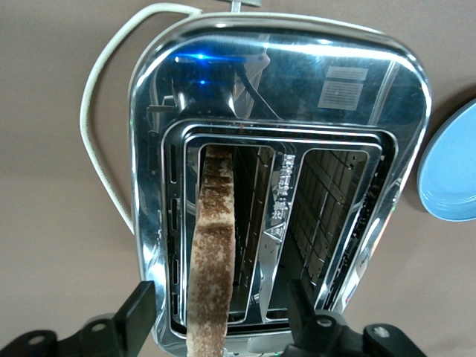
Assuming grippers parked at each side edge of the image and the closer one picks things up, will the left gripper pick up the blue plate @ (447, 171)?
no
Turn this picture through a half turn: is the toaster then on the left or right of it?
left
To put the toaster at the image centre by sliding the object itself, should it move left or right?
left
